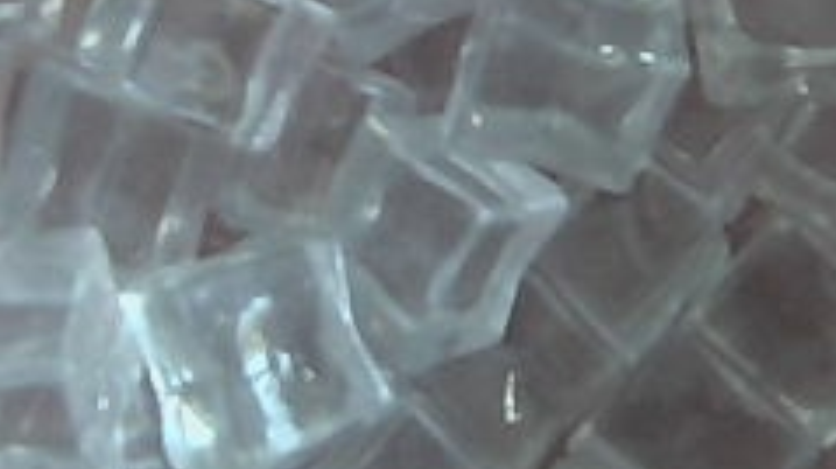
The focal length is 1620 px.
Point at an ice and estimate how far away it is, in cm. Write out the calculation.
Pixel: (571, 61)
Opposite edges: (470, 32), (678, 97)
Size in the image = sqrt((678 - 470)^2 + (97 - 32)^2) = 218 px
Real size: about 2.7 cm
Distance = focal length * real size / size in the image = 1620 * 2.7 / 218 = 20.1 cm
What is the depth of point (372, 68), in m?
0.20
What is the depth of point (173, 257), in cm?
19.5
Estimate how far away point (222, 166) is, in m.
0.20
